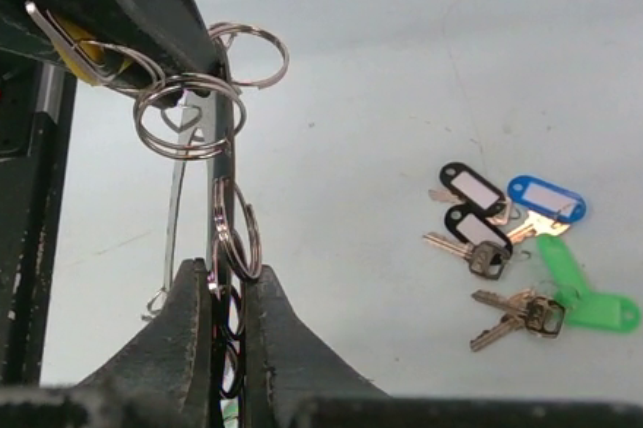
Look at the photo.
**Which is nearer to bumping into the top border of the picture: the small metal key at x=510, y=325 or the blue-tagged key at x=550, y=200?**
the blue-tagged key

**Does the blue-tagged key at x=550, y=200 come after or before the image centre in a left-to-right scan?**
after

